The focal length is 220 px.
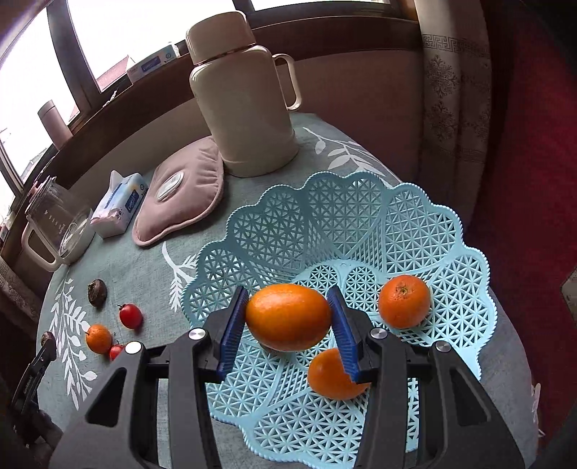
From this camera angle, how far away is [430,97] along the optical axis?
1.702 feet

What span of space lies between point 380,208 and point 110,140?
2.024ft

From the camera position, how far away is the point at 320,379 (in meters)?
0.115

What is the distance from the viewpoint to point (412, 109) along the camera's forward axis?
0.595 m

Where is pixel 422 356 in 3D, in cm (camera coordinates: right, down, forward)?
(5.2, 4.6, 6.5)

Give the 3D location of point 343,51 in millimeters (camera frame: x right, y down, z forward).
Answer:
(154, -495, 422)

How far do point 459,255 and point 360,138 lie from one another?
619mm

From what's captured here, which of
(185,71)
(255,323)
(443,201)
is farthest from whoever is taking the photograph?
(443,201)

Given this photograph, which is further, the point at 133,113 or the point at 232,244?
the point at 133,113

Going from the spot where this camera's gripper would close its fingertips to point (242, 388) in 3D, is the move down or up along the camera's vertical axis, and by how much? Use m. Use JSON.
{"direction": "down", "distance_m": 0.066}

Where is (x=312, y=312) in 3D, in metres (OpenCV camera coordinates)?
(0.012, 0.035, 0.098)

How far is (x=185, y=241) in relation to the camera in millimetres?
261

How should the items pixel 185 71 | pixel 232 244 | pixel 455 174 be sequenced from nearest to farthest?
pixel 232 244 < pixel 185 71 < pixel 455 174

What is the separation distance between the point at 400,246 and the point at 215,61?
0.289 m

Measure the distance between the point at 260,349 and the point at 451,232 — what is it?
0.172 m

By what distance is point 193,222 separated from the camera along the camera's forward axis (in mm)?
262

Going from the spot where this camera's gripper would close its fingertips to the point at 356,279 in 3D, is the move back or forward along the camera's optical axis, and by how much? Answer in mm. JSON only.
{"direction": "forward", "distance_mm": 51}

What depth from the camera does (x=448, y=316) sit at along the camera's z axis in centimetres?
11.9

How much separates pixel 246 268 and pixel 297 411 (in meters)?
0.124

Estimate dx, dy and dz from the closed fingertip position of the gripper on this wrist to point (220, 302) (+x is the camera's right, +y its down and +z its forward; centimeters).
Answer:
(-5.4, 1.6, 3.9)

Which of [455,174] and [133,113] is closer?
[133,113]

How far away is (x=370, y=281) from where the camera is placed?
0.175 m

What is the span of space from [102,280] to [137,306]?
0.401ft

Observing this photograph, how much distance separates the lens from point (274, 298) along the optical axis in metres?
0.102

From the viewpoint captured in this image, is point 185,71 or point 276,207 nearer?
point 276,207

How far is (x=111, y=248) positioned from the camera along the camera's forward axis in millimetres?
309

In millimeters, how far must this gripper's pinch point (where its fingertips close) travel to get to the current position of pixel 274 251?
76
